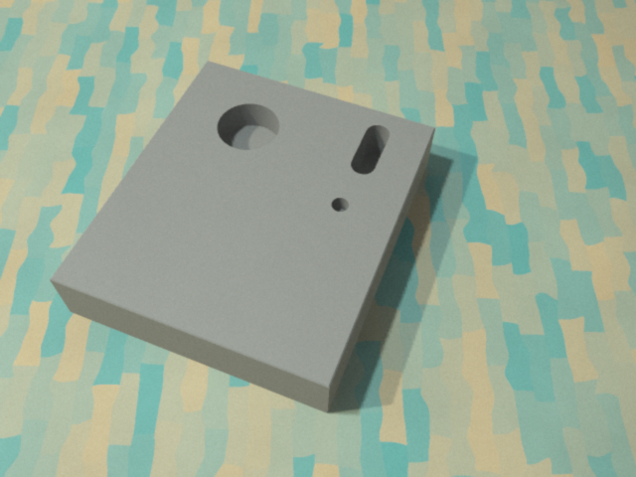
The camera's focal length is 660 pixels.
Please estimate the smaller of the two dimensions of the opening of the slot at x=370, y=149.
1.1 centimeters
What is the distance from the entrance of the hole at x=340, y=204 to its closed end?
0.8 centimeters
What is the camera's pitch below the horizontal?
57 degrees
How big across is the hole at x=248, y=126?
2.7 centimeters
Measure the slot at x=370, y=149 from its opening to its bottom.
1.9 centimeters
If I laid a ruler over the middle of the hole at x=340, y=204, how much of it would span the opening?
0.7 centimeters
